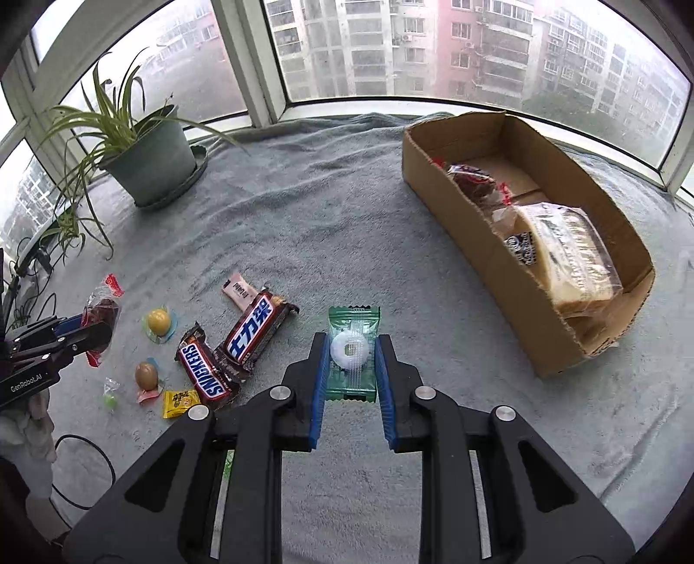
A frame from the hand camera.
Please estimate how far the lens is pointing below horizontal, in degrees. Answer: 60°
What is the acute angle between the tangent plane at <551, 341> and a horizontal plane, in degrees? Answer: 87°
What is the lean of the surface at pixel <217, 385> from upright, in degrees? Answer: 69°
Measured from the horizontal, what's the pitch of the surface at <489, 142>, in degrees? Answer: 79°
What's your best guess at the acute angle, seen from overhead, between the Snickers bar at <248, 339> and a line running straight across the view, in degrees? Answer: 51°
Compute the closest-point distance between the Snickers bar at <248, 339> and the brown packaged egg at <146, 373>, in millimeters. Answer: 73 mm
